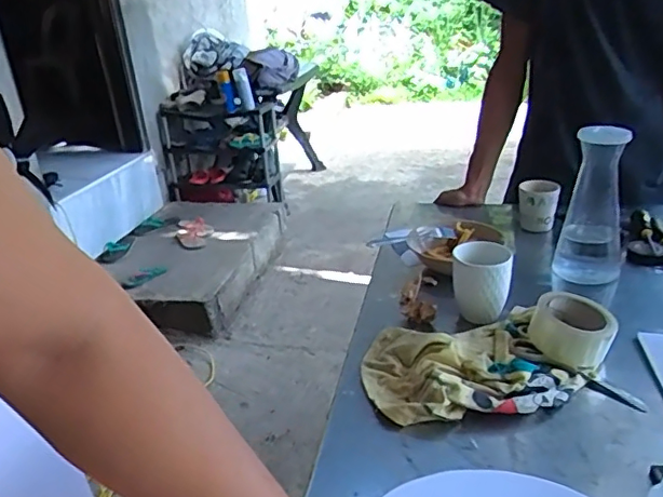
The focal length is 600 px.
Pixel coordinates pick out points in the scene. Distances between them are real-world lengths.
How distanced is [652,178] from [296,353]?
4.407 ft

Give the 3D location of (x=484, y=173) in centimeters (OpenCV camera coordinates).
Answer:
(32.5, -16.0, 127.7)

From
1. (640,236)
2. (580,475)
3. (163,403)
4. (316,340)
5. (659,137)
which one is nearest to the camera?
(163,403)

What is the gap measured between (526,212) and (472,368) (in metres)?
0.545

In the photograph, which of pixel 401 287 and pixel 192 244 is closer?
pixel 401 287

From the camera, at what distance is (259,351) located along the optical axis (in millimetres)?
2240

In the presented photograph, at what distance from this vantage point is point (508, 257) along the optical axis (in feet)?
2.805

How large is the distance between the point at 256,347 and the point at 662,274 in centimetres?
152.5

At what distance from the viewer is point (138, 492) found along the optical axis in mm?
365

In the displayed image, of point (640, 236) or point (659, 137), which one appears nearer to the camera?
point (640, 236)

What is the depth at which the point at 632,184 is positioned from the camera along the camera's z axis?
127.4 cm

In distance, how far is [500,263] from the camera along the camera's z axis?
2.782ft

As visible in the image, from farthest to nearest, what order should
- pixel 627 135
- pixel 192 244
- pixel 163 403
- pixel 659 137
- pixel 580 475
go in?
pixel 192 244
pixel 659 137
pixel 627 135
pixel 580 475
pixel 163 403

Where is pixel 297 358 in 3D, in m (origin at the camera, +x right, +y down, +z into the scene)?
(-0.124, 0.399, 2.187)

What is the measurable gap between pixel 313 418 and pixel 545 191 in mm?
1161

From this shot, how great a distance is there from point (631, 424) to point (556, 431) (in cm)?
8.6

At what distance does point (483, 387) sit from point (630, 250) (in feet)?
1.711

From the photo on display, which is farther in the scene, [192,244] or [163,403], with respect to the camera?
[192,244]

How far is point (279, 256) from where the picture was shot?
2879 mm

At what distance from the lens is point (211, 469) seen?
0.368 metres

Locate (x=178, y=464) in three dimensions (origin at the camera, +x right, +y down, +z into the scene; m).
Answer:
(-0.092, 0.130, 0.361)

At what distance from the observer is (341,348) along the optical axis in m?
2.174

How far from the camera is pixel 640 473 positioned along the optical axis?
2.017ft
